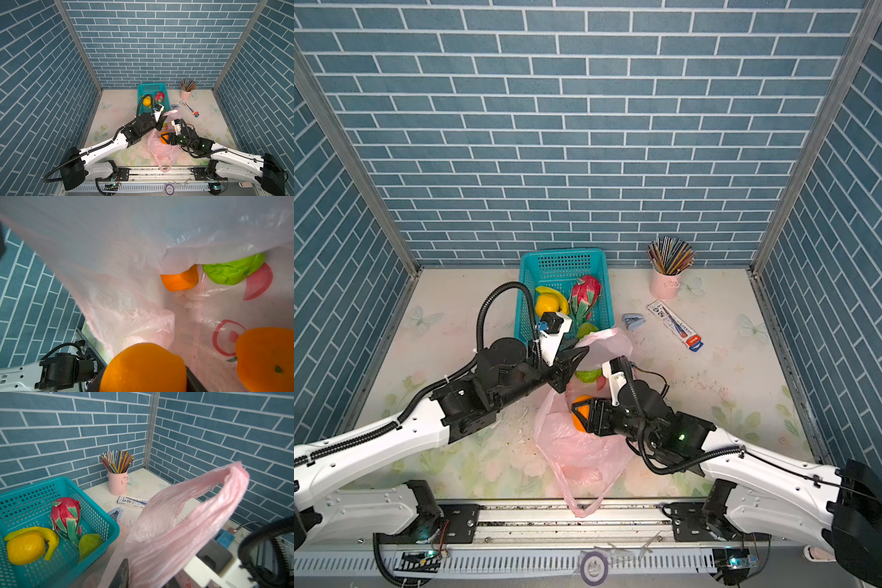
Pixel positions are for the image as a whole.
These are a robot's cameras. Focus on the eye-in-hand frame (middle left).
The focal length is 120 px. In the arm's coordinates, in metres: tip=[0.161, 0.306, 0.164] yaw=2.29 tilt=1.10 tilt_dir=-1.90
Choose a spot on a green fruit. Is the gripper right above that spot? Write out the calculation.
Green fruit: pixel (232, 273)
Spot straight below the gripper: (207, 366)
Error right in the image ≈ 0.071 m
Error up in the image ≈ 0.115 m
Image right, in the arm's axes = (cos(yaw), sin(yaw)) = (cos(2.29), sin(2.29)) = (-0.659, 0.752)
Image up, in the arm's axes = (-sin(yaw), cos(yaw)) = (-0.752, -0.659)
Move = error right × image right + error up × image up = 0.071 × (-0.659, 0.752) + 0.115 × (-0.752, -0.659) = (-0.133, -0.022) m
Goal = tip + move = (0.161, 0.306) + (-0.133, -0.022) = (0.028, 0.284) m
Distance to move = √((-0.133)² + (-0.022)²) = 0.135 m
Lined up (within 0.02 m)? 0.135 ≥ 0.02, so no
